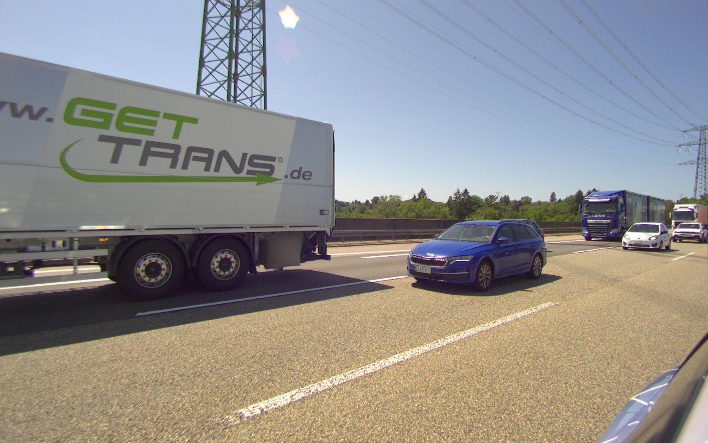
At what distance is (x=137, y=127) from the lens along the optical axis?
6162 millimetres

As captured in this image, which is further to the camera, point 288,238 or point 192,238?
point 288,238

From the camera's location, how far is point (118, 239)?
650cm

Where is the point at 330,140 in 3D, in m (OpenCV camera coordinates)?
(-0.46, -1.80, 8.88)

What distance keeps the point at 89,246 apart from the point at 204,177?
2.16 meters

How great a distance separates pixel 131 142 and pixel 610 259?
1587 cm

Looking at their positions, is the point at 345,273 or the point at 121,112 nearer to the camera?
the point at 121,112

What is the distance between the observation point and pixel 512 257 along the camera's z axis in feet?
27.5

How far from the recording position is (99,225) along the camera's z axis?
606cm

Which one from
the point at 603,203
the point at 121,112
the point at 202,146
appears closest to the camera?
the point at 121,112

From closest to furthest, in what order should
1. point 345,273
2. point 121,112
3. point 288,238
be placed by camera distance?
point 121,112, point 288,238, point 345,273

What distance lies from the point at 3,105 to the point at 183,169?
2.50 meters

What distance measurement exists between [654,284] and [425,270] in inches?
217

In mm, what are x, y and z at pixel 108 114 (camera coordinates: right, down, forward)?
(-3883, -1600, 5910)

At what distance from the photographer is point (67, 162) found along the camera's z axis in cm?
555

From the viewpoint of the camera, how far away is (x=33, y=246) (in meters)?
5.52

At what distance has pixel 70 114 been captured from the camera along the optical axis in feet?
18.3

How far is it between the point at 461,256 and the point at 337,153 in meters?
3.72

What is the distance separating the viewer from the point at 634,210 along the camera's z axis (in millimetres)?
29869

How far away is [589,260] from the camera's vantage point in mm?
13573

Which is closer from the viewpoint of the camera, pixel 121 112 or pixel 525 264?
pixel 121 112

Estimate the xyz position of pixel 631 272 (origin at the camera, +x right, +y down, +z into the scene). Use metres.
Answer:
(8.07, 1.53, 10.47)

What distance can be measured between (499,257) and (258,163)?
18.1 feet
